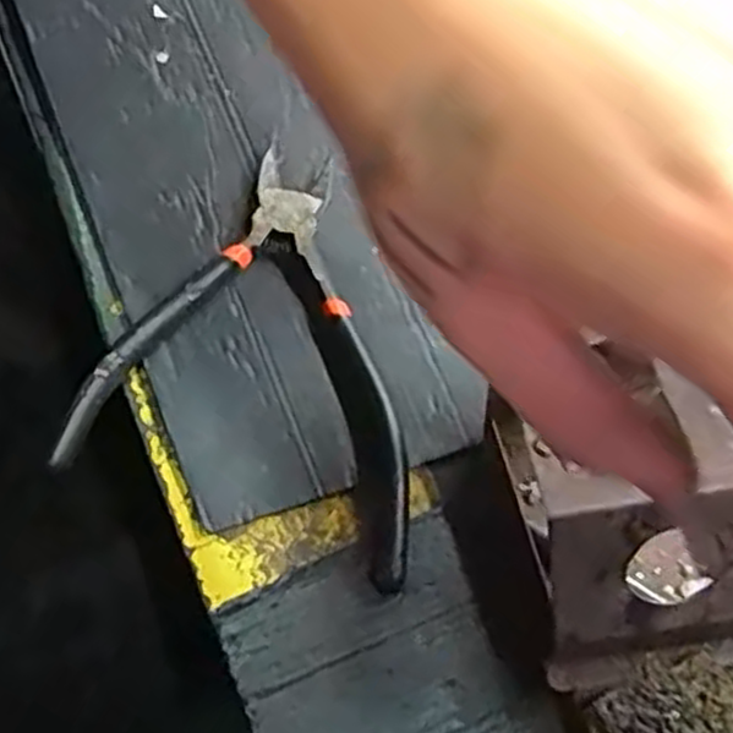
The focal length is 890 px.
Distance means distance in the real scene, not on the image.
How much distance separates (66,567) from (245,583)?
0.505 ft

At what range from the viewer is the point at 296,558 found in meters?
0.302

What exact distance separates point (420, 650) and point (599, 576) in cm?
7.9

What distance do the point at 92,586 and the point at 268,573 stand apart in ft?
0.501

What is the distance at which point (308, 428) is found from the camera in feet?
1.038

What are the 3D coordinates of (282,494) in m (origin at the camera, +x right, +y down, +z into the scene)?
(-0.030, 0.045, 0.309)

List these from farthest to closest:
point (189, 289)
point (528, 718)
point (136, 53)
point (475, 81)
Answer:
1. point (136, 53)
2. point (189, 289)
3. point (528, 718)
4. point (475, 81)

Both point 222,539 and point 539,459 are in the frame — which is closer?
point 539,459

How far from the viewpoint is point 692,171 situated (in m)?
0.128

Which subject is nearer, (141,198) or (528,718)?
(528,718)

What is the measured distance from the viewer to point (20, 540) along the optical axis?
1.334 ft

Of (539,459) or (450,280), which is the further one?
(539,459)

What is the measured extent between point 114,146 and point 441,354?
15.3cm

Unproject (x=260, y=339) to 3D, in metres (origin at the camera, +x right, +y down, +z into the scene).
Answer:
(-0.039, -0.010, 0.326)

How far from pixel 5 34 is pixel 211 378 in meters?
0.176

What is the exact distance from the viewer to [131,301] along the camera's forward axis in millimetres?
328

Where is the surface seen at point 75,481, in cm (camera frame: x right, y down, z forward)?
(-14.4, 5.7, 42.9)

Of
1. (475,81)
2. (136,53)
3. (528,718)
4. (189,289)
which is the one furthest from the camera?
(136,53)

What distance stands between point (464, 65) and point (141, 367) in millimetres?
205

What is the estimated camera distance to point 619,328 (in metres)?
0.142

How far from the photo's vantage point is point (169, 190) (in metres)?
0.346

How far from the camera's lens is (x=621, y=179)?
13.2 centimetres

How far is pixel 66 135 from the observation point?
0.351 metres
